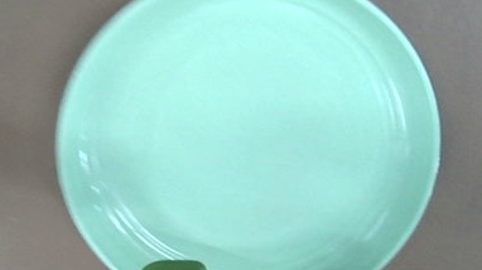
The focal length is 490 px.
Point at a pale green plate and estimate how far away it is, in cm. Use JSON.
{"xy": [249, 129], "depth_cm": 27.1}
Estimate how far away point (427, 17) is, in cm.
25.2
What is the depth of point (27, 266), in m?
0.31
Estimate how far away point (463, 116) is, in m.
0.27
